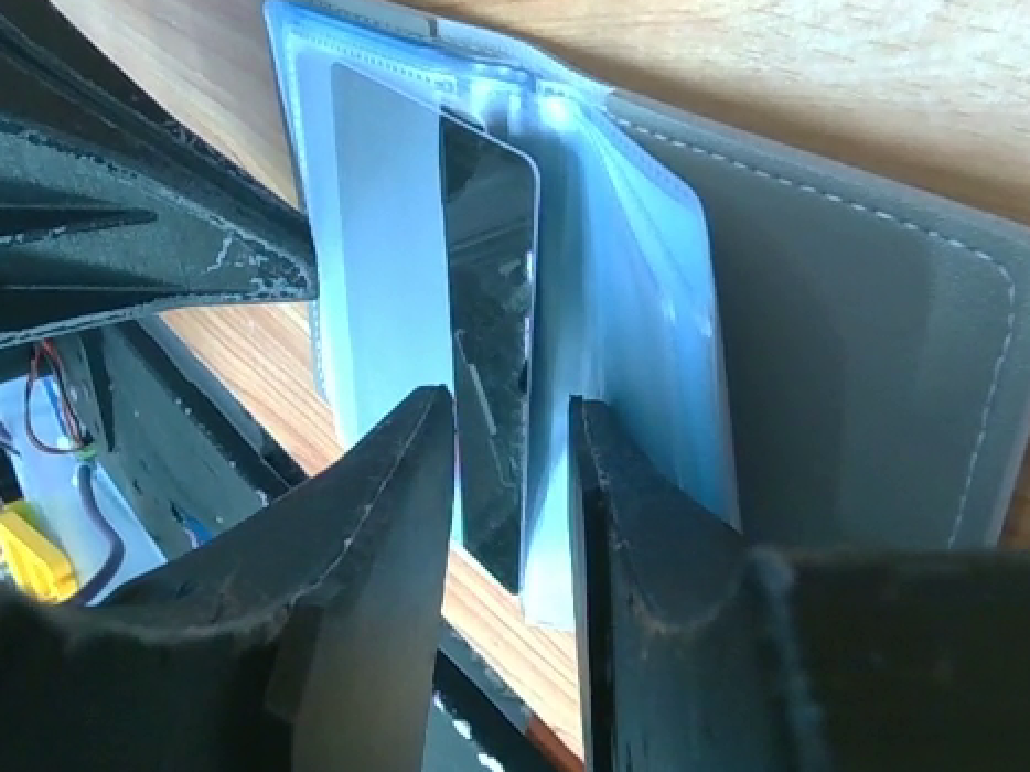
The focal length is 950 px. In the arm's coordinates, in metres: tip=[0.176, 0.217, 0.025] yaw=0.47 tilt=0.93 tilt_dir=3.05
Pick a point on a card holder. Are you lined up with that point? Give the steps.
Card holder: at (854, 347)
Going straight down, the gripper lands at: (542, 395)
Error right in the image ≈ 0.050 m
Error up in the image ≈ 0.026 m
Image right, in the arm's axes = (cos(yaw), sin(yaw)) = (cos(0.47), sin(0.47)) = (0.892, 0.453)
Image up, in the arm's axes = (-sin(yaw), cos(yaw)) = (-0.453, 0.892)
Move = error right * image right + error up * image up = 0.050 * (0.892, 0.453) + 0.026 * (-0.453, 0.892) = (0.033, 0.046) m
New position = tip + move = (0.176, 0.217) + (0.033, 0.046) = (0.209, 0.263) m
Length of the move = sqrt(0.033^2 + 0.046^2) = 0.057 m
Lined up (within 0.02 m)? 0.057 >= 0.02, so no
